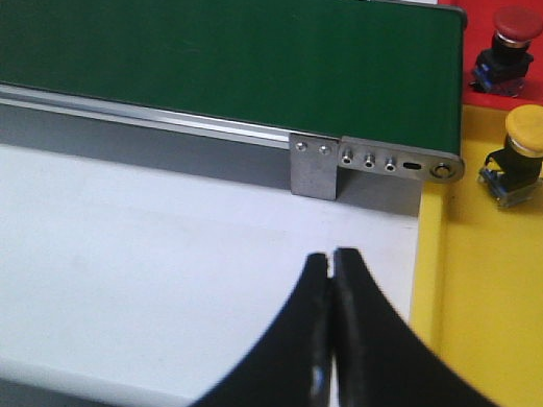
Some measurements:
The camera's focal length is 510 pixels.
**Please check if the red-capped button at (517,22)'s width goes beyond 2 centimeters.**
Yes

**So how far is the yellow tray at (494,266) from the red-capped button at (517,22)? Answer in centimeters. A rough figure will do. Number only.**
18

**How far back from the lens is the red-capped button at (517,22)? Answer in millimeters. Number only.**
395

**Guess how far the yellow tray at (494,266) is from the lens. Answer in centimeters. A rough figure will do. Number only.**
35

